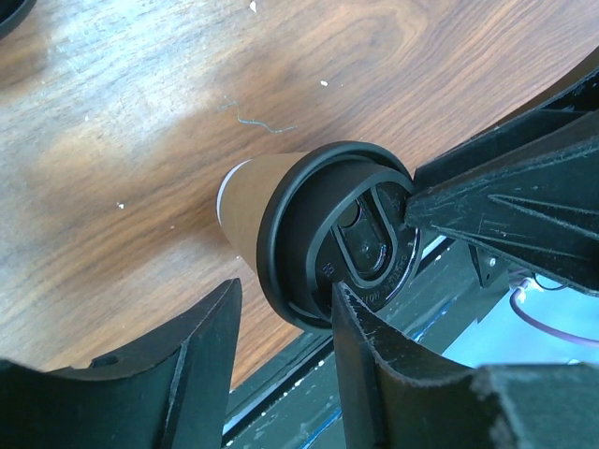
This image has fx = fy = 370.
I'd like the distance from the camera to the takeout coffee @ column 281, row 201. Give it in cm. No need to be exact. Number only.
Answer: 14
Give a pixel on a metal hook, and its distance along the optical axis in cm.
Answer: not in the image
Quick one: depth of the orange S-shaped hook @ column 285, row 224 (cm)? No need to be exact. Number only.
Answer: not visible
